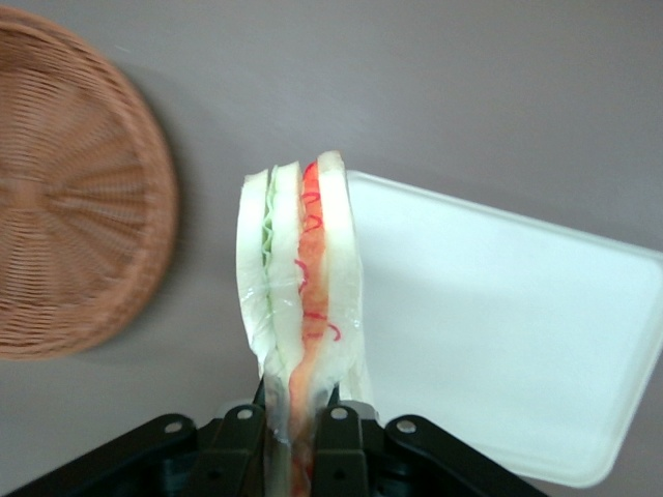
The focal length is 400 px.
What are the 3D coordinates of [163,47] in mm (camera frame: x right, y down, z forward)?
(-157, -190, 366)

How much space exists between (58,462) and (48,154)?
0.325m

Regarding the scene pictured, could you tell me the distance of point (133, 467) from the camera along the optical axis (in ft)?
0.310

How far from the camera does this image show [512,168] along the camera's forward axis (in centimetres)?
38.8

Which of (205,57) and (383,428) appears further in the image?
(205,57)

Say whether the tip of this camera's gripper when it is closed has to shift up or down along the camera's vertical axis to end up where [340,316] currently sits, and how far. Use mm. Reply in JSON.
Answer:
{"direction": "up", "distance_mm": 31}

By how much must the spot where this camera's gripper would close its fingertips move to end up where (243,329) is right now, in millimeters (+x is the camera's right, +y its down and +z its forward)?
(-80, 25, 248)

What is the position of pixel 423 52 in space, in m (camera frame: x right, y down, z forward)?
(0.082, -0.187, 0.371)

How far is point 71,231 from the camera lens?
14.96 inches

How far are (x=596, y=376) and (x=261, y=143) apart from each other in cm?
42.0

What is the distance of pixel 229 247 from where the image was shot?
39.7cm

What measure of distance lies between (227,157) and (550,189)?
12.42 inches

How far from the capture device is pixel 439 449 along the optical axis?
99 mm

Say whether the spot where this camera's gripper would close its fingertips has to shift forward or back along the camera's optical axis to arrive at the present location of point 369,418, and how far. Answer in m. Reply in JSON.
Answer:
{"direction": "back", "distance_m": 0.038}

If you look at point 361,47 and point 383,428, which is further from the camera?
point 361,47

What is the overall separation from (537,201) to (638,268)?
0.421ft

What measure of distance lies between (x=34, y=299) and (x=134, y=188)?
6.04 inches

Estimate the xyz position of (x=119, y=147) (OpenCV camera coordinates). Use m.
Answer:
(-0.197, -0.098, 0.367)

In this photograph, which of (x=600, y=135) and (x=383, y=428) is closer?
(x=383, y=428)

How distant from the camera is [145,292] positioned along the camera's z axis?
1.154 feet

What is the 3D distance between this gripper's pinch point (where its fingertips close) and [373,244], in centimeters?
24.7

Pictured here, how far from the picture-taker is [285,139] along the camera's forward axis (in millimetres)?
382

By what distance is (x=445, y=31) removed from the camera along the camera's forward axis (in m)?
0.368

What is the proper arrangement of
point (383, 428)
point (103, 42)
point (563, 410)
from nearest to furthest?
1. point (383, 428)
2. point (103, 42)
3. point (563, 410)

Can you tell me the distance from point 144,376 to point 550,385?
428 millimetres

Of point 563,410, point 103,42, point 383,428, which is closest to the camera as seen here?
point 383,428

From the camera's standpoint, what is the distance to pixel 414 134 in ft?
1.255
